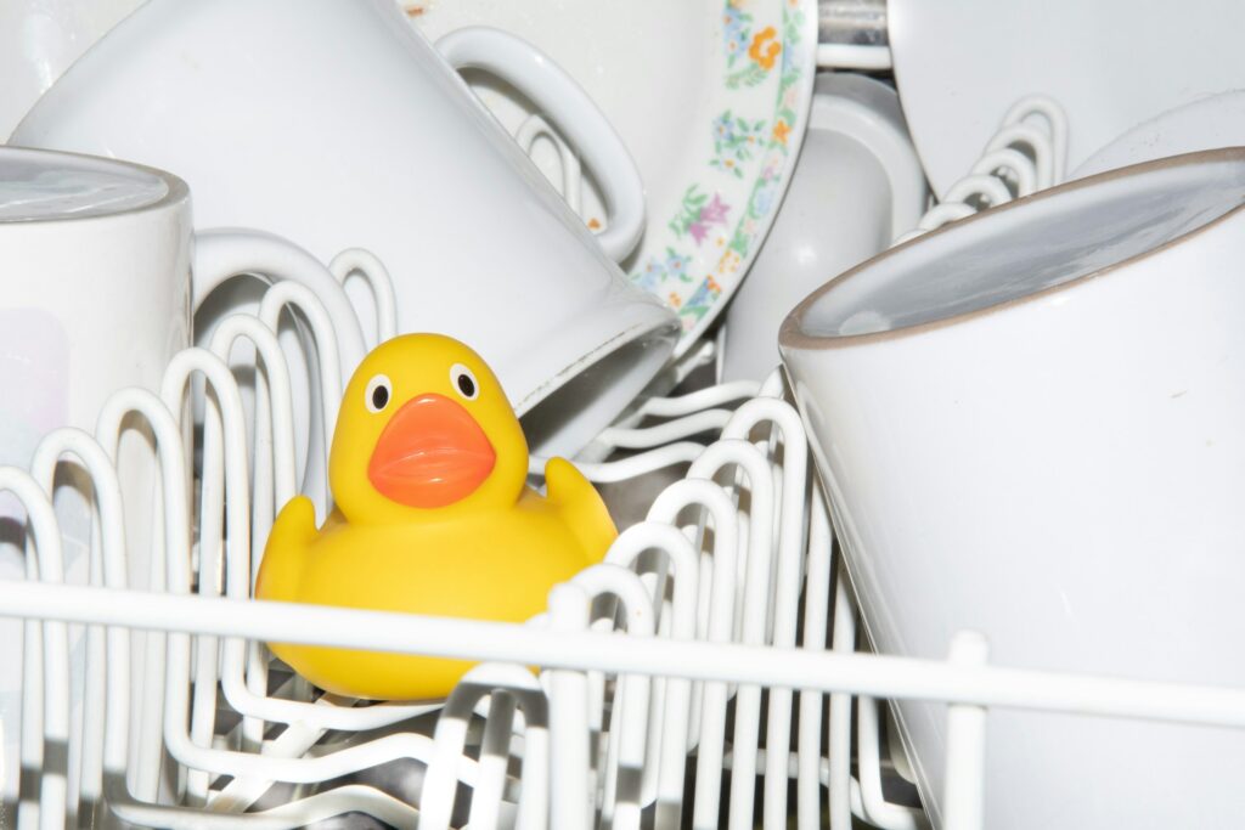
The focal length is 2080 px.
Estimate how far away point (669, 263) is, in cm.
55.8
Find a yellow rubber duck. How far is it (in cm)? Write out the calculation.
Location: (427, 517)
Endpoints: (330, 690), (500, 384)
Size in the image = √((500 − 330)² + (690 − 384)²) = 350 px
Actual size ≈ 7.0 cm
Depth = focal length × actual size / size in the image = 2080 × 7.0 / 350 = 41.6 cm
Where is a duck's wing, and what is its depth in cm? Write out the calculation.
Location: (287, 551)
Endpoints: (269, 599), (304, 496)
Size in the image = √((304 − 269)² + (599 − 496)²) = 109 px
Actual size ≈ 2.3 cm
Depth = focal length × actual size / size in the image = 2080 × 2.3 / 109 = 43.9 cm
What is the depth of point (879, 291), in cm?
42.8
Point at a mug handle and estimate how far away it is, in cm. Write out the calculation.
Location: (563, 118)
Endpoints: (478, 27), (642, 232)
Size in the image = √((642 − 478)² + (232 − 27)²) = 263 px
Actual size ≈ 6.5 cm
Depth = focal length × actual size / size in the image = 2080 × 6.5 / 263 = 51.4 cm
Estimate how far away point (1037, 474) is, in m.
0.360
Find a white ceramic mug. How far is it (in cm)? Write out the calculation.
Location: (827, 213)
Endpoints: (734, 379), (894, 91)
Size in the image = √((894 − 734)² + (379 − 91)²) = 329 px
Actual size ≈ 8.9 cm
Depth = focal length × actual size / size in the image = 2080 × 8.9 / 329 = 56.3 cm
